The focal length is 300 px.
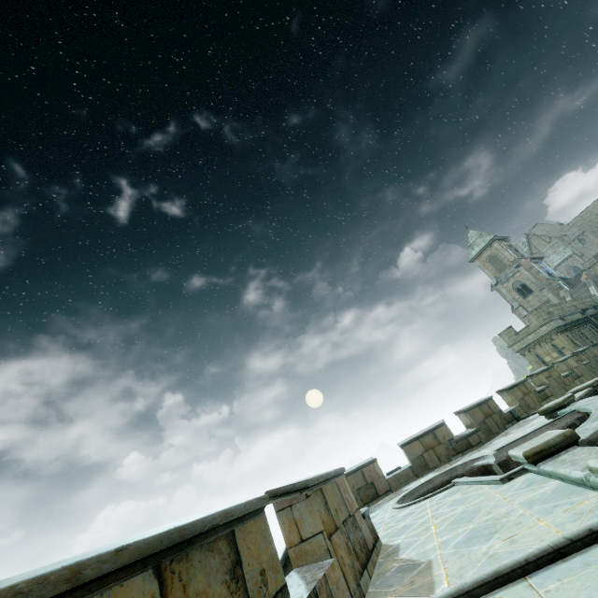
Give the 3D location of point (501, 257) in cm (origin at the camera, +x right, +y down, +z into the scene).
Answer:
(3321, -683, 4909)

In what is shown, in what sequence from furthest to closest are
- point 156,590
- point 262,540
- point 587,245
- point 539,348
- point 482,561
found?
point 587,245
point 539,348
point 482,561
point 262,540
point 156,590

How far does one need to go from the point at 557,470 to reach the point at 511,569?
7.84 ft

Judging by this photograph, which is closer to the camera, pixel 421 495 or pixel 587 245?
pixel 421 495

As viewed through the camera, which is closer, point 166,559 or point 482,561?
point 166,559

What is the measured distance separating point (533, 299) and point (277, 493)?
5449 centimetres

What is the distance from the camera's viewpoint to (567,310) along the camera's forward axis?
92.5 feet

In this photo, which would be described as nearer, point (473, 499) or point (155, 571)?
point (155, 571)

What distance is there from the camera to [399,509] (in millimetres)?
8375

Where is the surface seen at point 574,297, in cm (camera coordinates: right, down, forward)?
(3647, -19, 3962)

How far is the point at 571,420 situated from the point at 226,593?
35.6 feet

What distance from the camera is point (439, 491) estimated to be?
25.3 feet

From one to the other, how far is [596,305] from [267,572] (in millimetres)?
42056

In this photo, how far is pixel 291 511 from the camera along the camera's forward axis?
4.08 meters

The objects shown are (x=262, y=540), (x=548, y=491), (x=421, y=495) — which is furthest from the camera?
(x=421, y=495)

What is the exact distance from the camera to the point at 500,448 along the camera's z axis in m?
9.04

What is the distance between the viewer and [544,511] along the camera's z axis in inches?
142

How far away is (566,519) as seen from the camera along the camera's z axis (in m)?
3.16

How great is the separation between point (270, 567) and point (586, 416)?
410 inches

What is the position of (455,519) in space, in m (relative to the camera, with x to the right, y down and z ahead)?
(2.65, 3.72, 5.05)

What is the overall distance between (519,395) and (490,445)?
5.76 m

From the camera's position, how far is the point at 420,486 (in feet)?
34.3

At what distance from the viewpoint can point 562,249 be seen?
65438 millimetres
